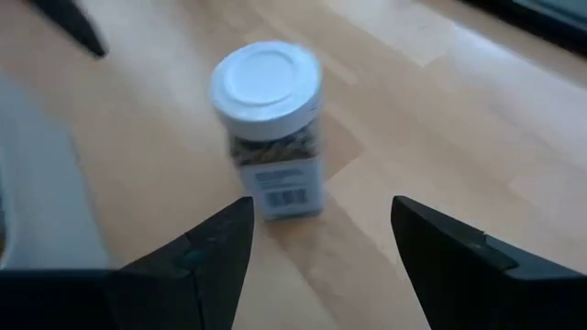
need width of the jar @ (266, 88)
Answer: approximately 3.9 centimeters
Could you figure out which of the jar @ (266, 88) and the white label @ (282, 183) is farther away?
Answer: the white label
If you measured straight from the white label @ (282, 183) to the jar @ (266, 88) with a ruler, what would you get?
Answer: approximately 5.4 centimeters
